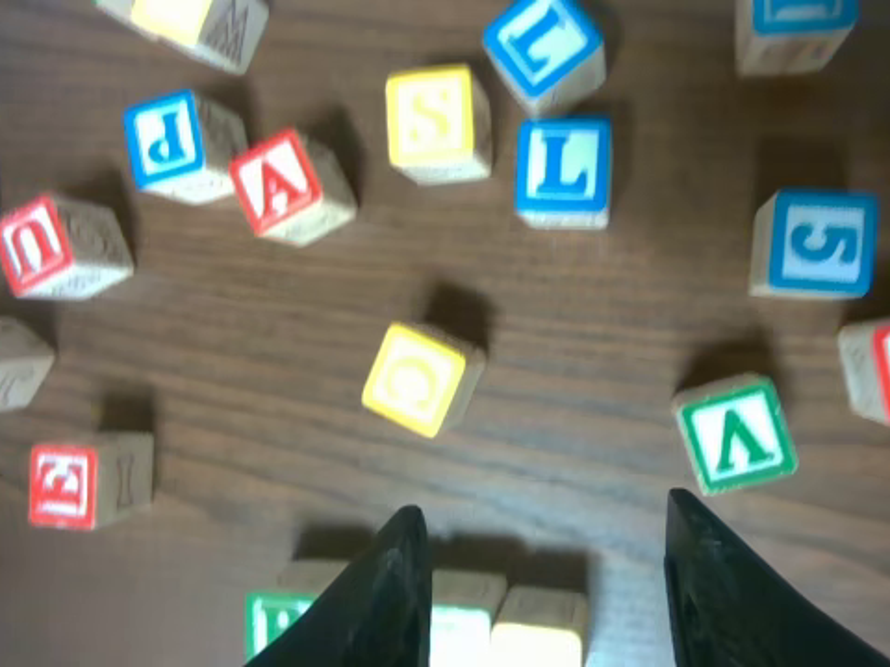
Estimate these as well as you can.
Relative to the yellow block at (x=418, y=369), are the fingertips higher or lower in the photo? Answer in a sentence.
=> In the photo, the fingertips appear lower than the yellow block at (x=418, y=369).
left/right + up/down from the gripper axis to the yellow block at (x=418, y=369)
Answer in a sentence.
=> Move 1.5 inches left and 1.0 inches down.
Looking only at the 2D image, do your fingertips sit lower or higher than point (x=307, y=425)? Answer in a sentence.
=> In the 2D image, the fingertips appear lower than point (x=307, y=425).
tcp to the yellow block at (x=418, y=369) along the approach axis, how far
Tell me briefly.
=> Roughly 4.2 inches.
